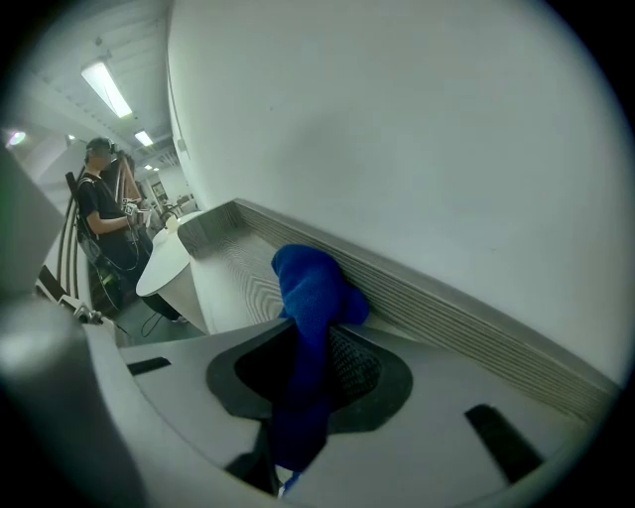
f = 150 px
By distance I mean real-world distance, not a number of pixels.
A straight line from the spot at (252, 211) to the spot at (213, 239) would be 111 millimetres long.
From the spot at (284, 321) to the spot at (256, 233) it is 182 millimetres.
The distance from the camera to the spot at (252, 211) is 214 millimetres.
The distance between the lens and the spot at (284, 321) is 92 millimetres.
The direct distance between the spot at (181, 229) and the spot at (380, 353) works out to 318 millimetres.
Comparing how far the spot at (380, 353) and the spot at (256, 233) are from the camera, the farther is the spot at (256, 233).
